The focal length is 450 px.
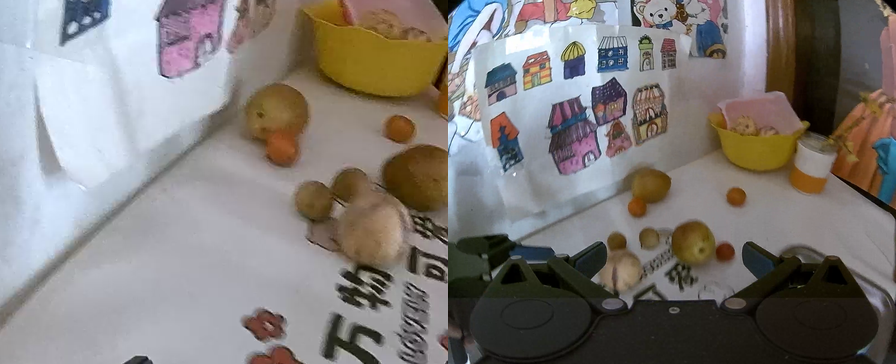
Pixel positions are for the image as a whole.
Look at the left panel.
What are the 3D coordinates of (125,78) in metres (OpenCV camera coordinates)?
(-0.057, -0.060, 0.244)

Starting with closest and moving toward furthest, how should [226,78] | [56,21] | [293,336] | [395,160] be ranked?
[56,21] < [293,336] < [395,160] < [226,78]

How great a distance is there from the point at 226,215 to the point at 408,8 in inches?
16.53

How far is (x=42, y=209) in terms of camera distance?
0.22 m

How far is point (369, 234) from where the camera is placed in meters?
0.25

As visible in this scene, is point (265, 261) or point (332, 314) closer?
point (332, 314)

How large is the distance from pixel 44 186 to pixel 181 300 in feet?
0.31

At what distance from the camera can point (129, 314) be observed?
0.21 meters

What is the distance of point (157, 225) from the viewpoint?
10.91 inches

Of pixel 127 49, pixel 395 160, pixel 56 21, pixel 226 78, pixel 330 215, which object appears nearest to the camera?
pixel 56 21

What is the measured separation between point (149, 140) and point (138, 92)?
33mm

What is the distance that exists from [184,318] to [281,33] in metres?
0.39

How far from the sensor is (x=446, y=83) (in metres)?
0.53

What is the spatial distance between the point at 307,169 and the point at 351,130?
0.379 feet

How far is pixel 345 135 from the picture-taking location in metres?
0.44

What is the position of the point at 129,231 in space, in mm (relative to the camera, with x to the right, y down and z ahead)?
(-58, 29, 268)

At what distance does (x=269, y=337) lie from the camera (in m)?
0.21

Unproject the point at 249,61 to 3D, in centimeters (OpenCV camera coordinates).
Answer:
(2.2, -11.7, 41.9)

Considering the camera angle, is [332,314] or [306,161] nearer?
[332,314]

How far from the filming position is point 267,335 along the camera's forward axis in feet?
0.69

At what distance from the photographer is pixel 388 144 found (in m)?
0.43

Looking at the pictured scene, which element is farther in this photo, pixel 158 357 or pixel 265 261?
pixel 265 261

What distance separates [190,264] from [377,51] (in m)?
0.37
